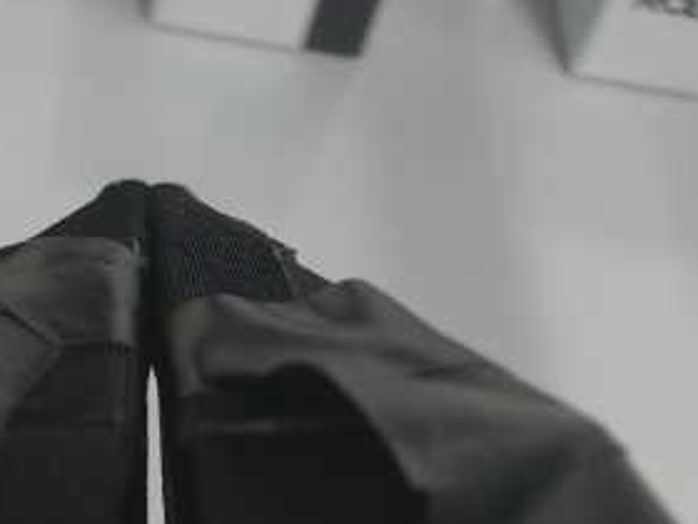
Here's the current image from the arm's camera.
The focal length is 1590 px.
[request] Would you say the surface at (639,455) sits under 60cm away from the camera?
a: No
b: Yes
[reply] b
[request] Tell me if the surface at (267,228) is nearer to the camera than 23cm.
a: No
b: Yes
[reply] a
[request] Find the distance between the surface at (260,23) and the camera.
a: 20.6cm
b: 35.5cm
[reply] b
[request] Find the depth of the surface at (686,215).
a: 17.4cm
b: 35.7cm
[reply] b
[request] Depth reading at the surface at (265,88)?
a: 21.6cm
b: 35.0cm
c: 13.3cm
[reply] b
[request] what is distance of the surface at (248,128) to the camera
a: 89.7cm
b: 34.0cm
c: 145.7cm
d: 55.2cm
[reply] b
